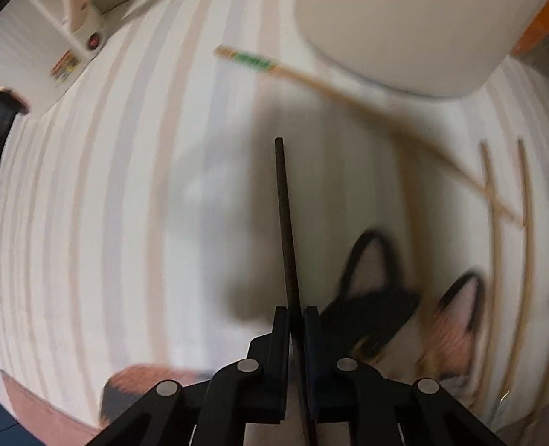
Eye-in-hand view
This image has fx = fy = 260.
Q1. Camera-to-dark chopstick seen at 286,220 range in millimetres? Tell me briefly.
A1. About 131 mm from the camera.

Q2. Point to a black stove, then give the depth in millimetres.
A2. I can't spot any black stove.

Q3. How much distance separates the camera from the striped tablecloth seen at 121,190 in millimetres? Answer in a sentence.
A3. That's 150 mm.

